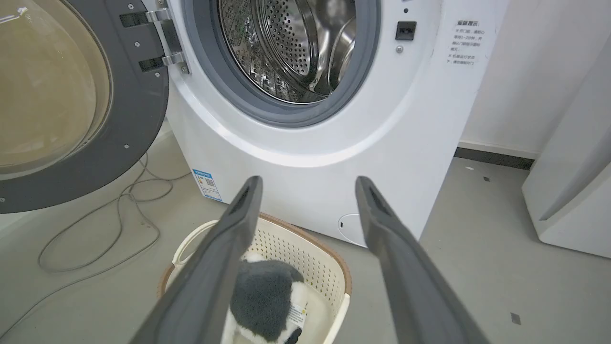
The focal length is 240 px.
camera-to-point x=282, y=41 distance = 725 mm.
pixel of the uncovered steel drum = x=296, y=43
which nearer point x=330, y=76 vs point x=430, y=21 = Point x=430, y=21.
